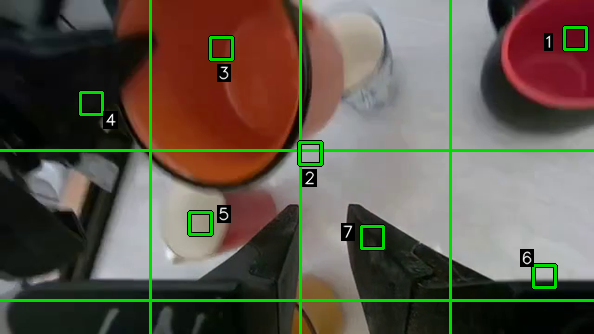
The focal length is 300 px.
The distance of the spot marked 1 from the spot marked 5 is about three hundred sixty-four millimetres.
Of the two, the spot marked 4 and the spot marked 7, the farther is the spot marked 4.
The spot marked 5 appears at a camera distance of three hundred twelve millimetres.
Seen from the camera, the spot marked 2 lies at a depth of three hundred ninety-nine millimetres.
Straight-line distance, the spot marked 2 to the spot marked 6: two hundred seventy-four millimetres.
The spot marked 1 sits two hundred thirty-two millimetres from the camera.
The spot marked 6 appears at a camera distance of two hundred seventy-eight millimetres.
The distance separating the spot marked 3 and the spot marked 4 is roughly eighty millimetres.
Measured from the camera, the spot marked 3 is one hundred eighty-seven millimetres away.
